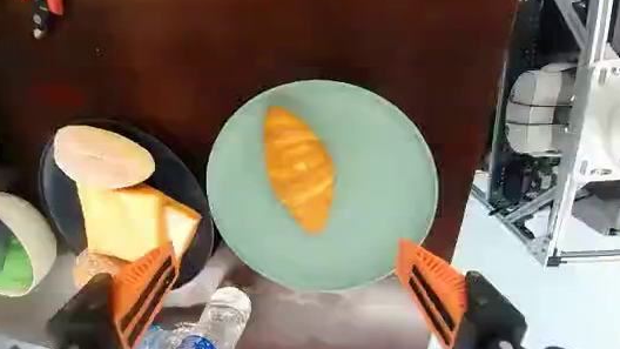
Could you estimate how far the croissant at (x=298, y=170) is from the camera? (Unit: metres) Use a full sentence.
In this image, the depth of the croissant at (x=298, y=170) is roughly 0.272 metres.
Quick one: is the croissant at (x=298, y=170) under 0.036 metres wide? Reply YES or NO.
NO
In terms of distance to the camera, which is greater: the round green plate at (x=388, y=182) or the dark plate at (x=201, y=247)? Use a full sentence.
Between the round green plate at (x=388, y=182) and the dark plate at (x=201, y=247), the object deeper in the scene is the dark plate.
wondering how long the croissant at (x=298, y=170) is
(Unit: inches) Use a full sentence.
The real-world length of the croissant at (x=298, y=170) comes to approximately 4.7 inches.
